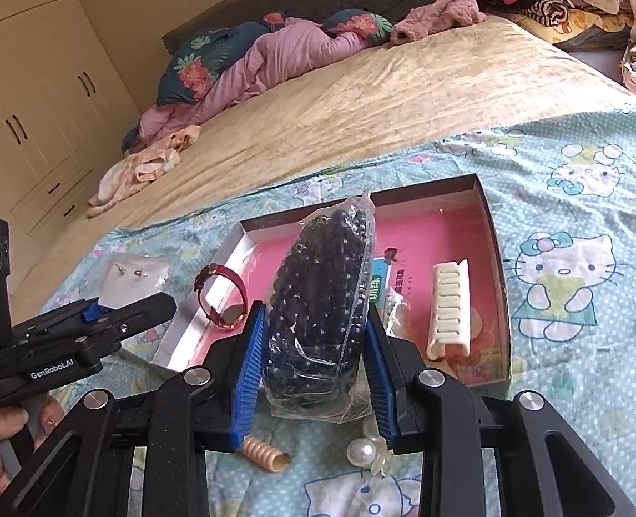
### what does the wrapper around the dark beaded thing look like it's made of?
clear plastic

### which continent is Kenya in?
Kenya is in Africa.

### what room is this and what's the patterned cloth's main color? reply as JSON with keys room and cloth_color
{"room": "bedroom", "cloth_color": "light blue"}

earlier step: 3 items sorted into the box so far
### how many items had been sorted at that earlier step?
3 items

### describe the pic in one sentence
A black gripper with blue pads holds a clear-wrapped bundle of dark beads over a bed, with an open box of small accessories behind it.

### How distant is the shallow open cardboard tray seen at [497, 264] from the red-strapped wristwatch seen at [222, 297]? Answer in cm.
~29.4 cm

